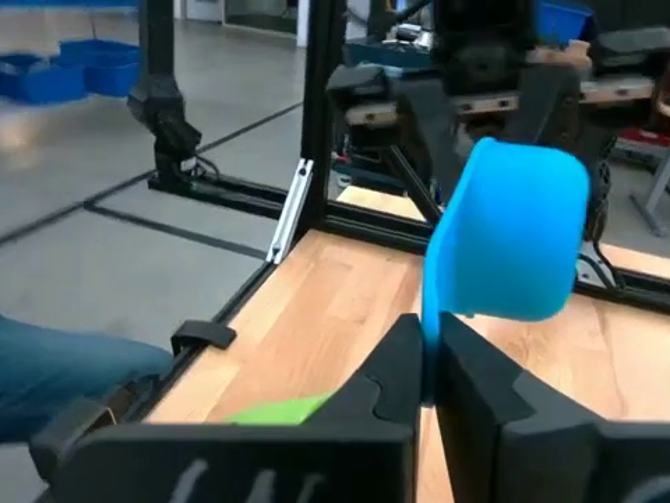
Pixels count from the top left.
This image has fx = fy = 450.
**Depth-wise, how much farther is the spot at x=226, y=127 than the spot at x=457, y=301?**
Approximately 341.0 centimeters.

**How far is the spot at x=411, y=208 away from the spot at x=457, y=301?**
Approximately 62.8 centimeters.

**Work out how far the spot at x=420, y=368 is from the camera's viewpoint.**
Approximately 7.8 centimeters.

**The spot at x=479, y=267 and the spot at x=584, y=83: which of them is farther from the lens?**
The spot at x=584, y=83.

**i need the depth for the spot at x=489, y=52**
Approximately 23.8 centimeters.

